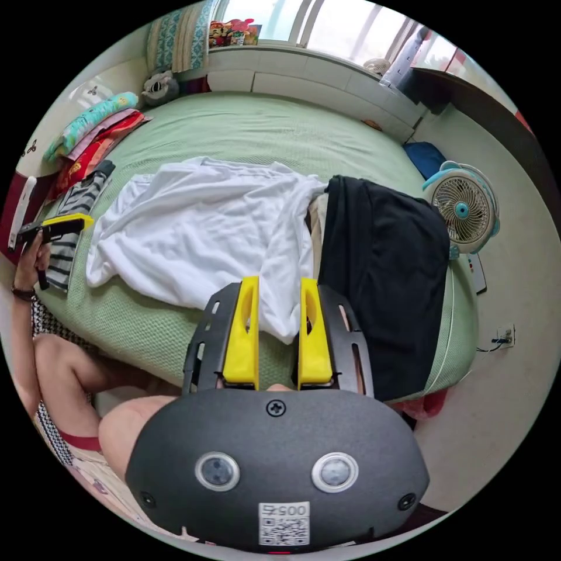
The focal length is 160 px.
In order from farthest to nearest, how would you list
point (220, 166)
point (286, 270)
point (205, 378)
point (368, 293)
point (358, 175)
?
point (358, 175) → point (220, 166) → point (286, 270) → point (368, 293) → point (205, 378)

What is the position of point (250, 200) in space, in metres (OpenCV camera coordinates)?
(-0.071, -0.186, 0.335)

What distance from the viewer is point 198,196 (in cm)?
31.3

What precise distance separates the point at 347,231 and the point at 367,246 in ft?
0.117

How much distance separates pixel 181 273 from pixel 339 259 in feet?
0.871

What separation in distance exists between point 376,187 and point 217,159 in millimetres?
419

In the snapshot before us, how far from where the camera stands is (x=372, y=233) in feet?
0.702

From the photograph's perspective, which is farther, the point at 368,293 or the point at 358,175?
the point at 358,175

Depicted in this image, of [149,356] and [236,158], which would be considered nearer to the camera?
[149,356]

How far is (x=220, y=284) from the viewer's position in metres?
0.265

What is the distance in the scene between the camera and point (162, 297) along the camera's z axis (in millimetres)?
244

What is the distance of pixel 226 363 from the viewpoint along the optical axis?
0.064 m

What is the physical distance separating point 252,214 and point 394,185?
0.607 meters

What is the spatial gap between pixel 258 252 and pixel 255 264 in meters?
0.025

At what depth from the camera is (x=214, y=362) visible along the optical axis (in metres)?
0.063

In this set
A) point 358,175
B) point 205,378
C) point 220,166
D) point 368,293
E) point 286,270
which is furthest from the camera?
point 358,175

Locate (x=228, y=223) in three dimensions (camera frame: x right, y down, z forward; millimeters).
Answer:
(-109, -123, 308)

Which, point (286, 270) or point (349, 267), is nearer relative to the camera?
point (349, 267)

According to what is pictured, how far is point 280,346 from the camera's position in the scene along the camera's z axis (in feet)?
0.834

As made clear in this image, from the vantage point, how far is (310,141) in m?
0.496

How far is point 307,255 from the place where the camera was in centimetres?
25.7

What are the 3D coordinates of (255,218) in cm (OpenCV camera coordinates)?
(-5.5, -13.3, 31.6)

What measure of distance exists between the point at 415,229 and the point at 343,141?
2.124 feet
